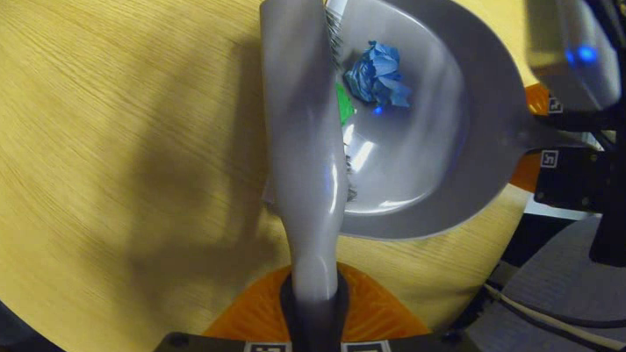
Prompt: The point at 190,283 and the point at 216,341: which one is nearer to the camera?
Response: The point at 216,341, by the look of it.

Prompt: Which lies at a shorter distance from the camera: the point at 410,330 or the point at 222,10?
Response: The point at 410,330, it seems.

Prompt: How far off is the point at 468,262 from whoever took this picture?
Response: 24 centimetres, roughly.

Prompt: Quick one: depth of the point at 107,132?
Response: The camera is 16 centimetres from the point at 107,132.

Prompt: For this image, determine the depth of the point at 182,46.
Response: 16 centimetres or so.

